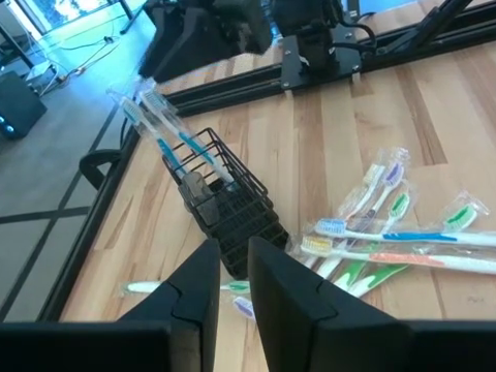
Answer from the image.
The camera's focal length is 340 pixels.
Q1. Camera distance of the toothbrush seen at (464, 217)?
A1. approx. 31.3 cm

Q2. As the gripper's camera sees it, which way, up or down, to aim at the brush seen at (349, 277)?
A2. down

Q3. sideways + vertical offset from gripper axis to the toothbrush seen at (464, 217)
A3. right 23.4 cm; down 7.7 cm

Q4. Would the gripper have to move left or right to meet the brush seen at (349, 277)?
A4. right

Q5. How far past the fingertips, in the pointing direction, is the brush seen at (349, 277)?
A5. approx. 18.0 cm

